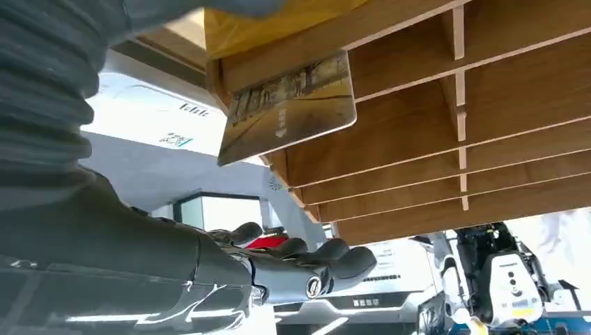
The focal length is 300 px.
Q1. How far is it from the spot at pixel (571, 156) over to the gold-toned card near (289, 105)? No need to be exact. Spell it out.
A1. Eighteen centimetres

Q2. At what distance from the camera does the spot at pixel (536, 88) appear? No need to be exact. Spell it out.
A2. Fifteen centimetres

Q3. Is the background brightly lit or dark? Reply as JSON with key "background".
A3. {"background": "brightly lit"}

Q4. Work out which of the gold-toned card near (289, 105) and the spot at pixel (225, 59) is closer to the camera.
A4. The gold-toned card near (289, 105)

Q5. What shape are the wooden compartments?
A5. Rectangular, open boxes

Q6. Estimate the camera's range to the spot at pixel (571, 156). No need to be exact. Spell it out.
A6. Eighteen centimetres

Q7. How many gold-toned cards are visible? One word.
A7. One

